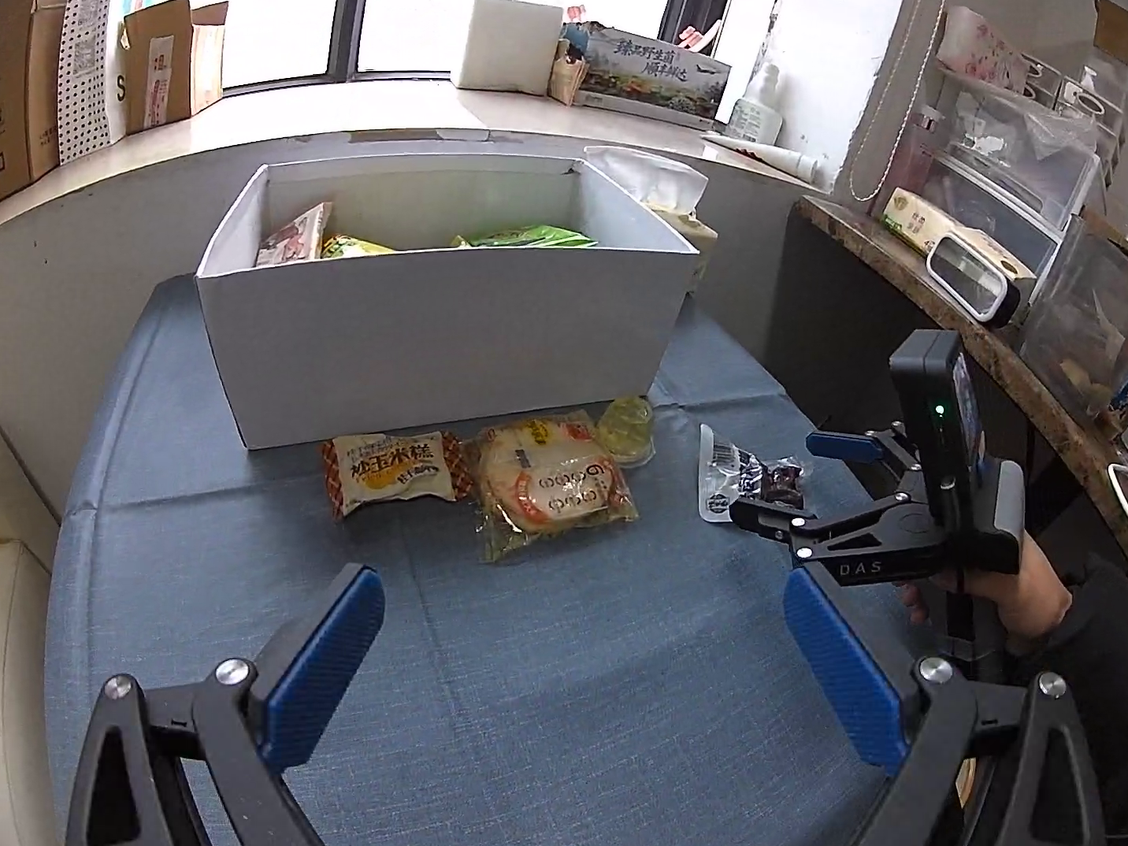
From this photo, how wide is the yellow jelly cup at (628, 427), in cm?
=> 3.7 centimetres
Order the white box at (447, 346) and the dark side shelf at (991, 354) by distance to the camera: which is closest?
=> the white box
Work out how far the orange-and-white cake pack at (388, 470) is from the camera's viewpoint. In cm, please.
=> 24.1 centimetres
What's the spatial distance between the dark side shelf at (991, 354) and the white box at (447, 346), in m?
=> 0.562 metres
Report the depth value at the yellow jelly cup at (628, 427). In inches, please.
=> 12.0 inches
